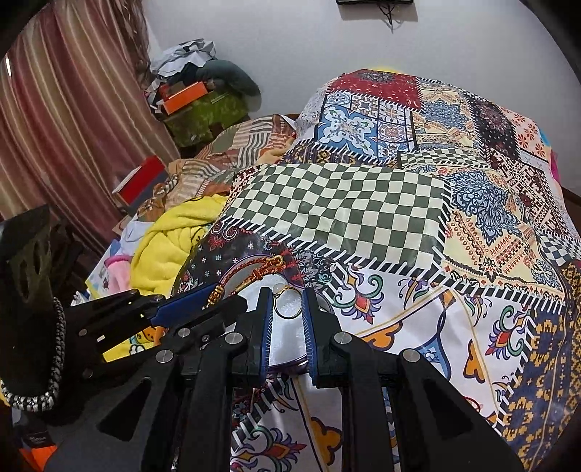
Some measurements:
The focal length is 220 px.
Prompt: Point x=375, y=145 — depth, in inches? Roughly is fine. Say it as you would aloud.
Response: Sixteen inches.

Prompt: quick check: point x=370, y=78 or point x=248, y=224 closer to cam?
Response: Point x=248, y=224.

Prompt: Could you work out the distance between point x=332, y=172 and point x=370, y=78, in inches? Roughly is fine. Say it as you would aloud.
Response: Seventeen inches.

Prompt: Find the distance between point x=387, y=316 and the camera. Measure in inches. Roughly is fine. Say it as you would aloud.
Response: Six inches.

